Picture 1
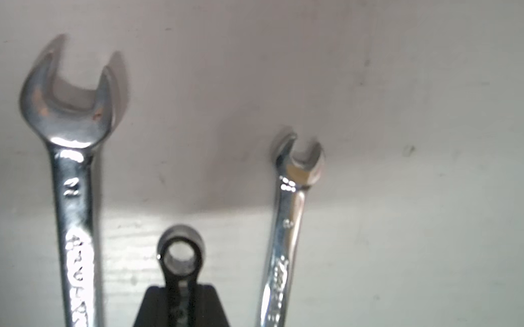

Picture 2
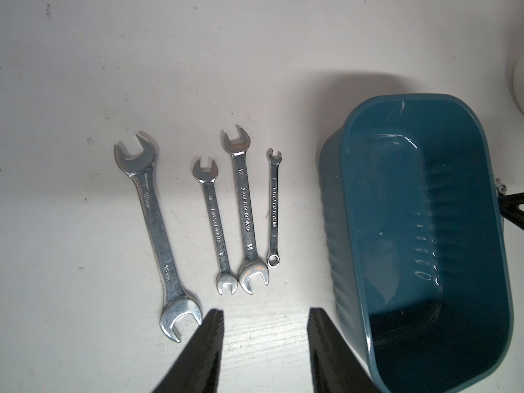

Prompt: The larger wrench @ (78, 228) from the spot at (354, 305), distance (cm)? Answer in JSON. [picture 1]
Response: {"value_cm": 10.3}

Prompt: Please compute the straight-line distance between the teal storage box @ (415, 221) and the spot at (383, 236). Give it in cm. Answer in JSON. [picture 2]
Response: {"value_cm": 4.9}

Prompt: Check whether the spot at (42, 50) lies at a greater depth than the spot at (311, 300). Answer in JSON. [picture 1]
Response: {"value": false}

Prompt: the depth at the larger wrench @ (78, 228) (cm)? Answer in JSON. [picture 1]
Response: {"value_cm": 10.3}

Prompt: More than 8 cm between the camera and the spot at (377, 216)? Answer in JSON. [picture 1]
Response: {"value": true}

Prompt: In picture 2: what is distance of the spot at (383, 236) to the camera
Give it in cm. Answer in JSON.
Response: {"value_cm": 25.0}

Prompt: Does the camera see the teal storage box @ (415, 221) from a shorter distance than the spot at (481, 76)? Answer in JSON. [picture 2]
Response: {"value": true}

